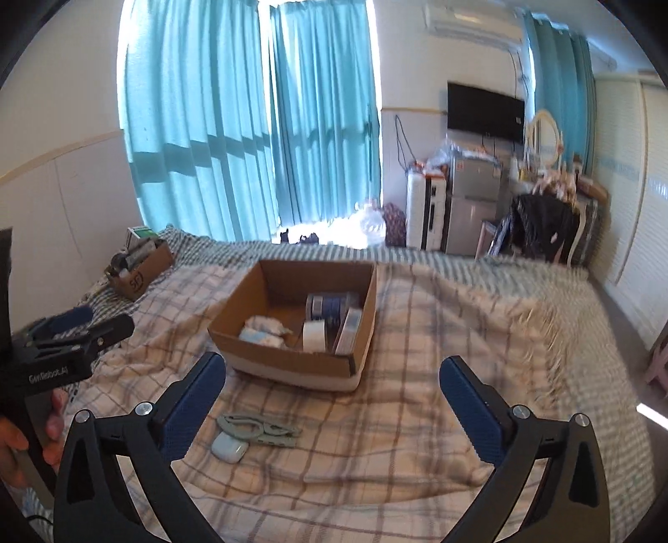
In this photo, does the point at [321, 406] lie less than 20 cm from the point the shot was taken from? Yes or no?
no
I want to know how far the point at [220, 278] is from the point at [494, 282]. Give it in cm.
65
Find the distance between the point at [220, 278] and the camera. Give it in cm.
62
